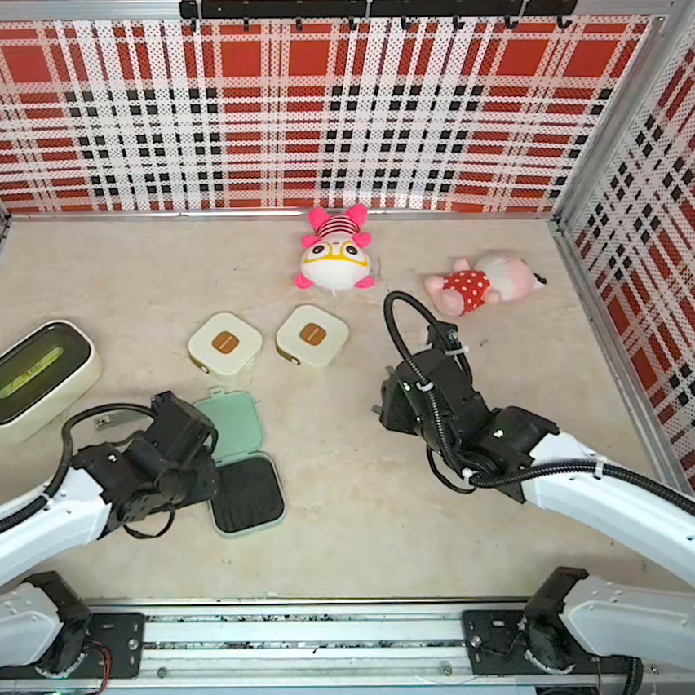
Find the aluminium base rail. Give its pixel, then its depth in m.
(200, 672), 0.742 m
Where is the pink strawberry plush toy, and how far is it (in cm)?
(495, 278), 104.2 cm
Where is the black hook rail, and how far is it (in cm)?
(192, 9), 89.3 cm
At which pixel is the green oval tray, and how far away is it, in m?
(41, 377), 0.935 m
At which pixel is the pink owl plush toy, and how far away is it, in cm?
(335, 258), 107.3 cm
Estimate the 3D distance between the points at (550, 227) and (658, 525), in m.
0.858
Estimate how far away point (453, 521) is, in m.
0.857
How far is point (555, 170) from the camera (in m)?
1.193
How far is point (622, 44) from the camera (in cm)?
98.5
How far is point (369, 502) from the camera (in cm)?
87.3
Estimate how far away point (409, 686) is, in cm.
73.4
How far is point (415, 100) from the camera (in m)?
1.088
